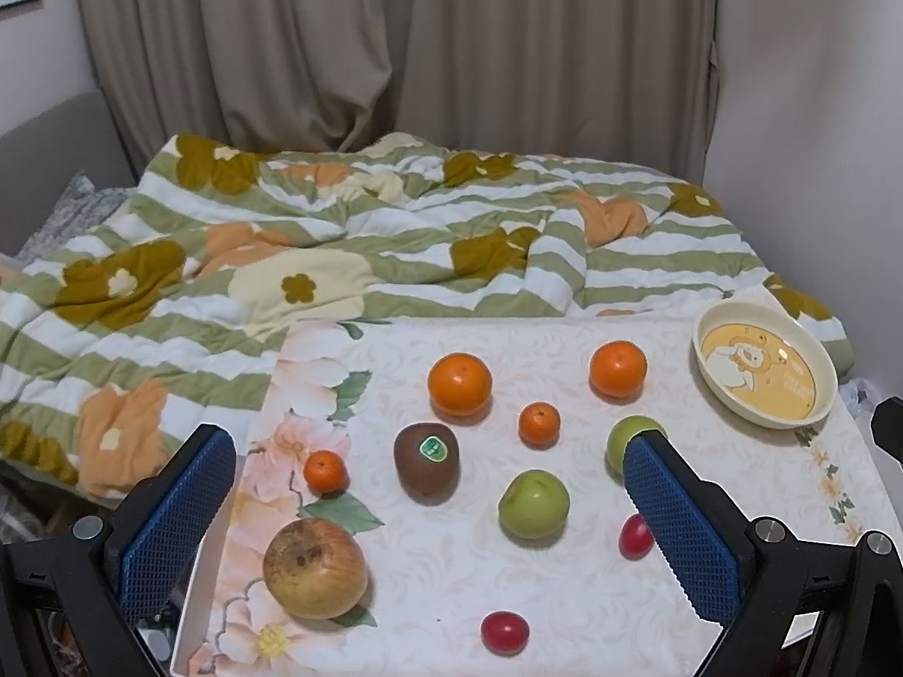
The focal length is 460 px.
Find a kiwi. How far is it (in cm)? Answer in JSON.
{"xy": [426, 463], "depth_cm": 33.6}
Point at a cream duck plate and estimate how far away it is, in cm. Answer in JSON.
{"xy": [762, 373], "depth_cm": 42.5}
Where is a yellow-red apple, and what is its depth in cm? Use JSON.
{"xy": [316, 568], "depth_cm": 24.6}
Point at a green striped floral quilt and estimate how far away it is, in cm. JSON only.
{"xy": [323, 260], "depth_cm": 88.2}
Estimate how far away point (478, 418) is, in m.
0.41
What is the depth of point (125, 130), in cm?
131.0
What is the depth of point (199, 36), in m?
1.18
